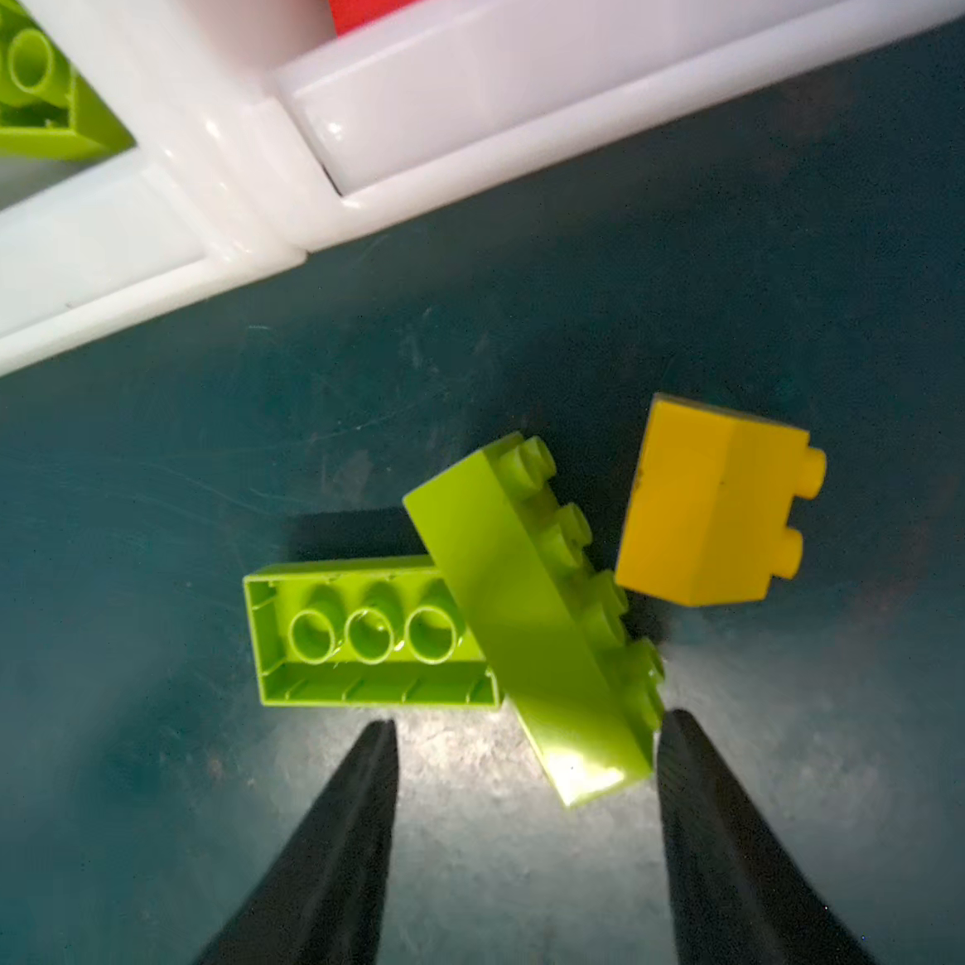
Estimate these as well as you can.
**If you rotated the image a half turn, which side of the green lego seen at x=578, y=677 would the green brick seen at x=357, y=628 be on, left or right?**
right

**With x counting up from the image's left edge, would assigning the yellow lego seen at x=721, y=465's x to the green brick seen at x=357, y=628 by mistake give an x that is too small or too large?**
too large

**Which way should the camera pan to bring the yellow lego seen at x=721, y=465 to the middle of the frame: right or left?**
right

